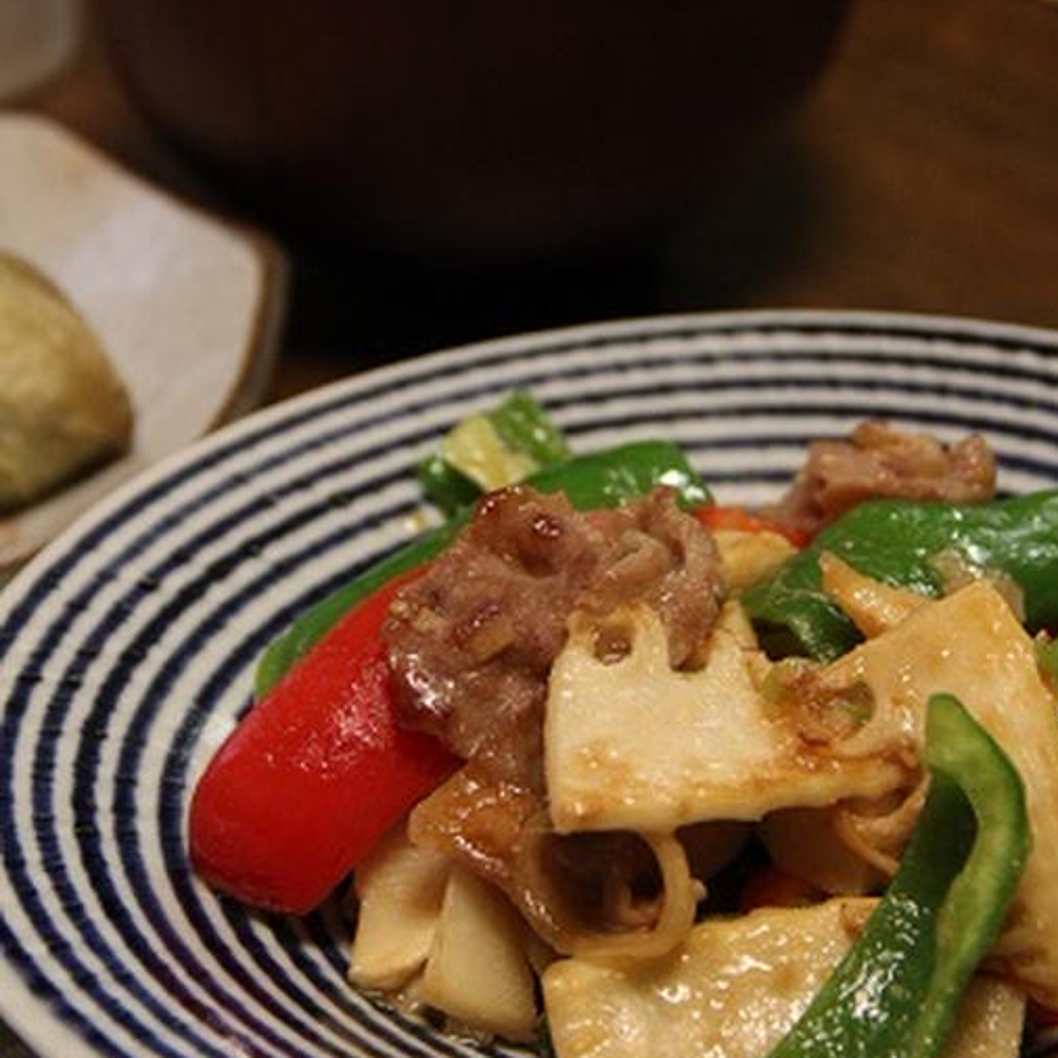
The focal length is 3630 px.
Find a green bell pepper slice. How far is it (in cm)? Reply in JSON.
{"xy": [563, 477], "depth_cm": 48.4}
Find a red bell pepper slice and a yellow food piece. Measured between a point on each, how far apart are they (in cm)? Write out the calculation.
Red bell pepper slice: at (314, 774), depth: about 43.5 cm
Yellow food piece: at (737, 1015), depth: about 41.6 cm
Gap across the image: about 5.7 cm
Depth gap = 43.5 - 41.6 = 1.9 cm
Straight-line distance = sqrt(gap across the image^2 + depth gap^2) = sqrt(5.7^2 + 1.9^2) = 6.0 cm
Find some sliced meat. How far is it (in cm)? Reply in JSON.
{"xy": [515, 647], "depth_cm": 43.5}
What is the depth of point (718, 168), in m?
0.626
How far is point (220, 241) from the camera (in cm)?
61.2
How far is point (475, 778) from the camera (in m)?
0.430
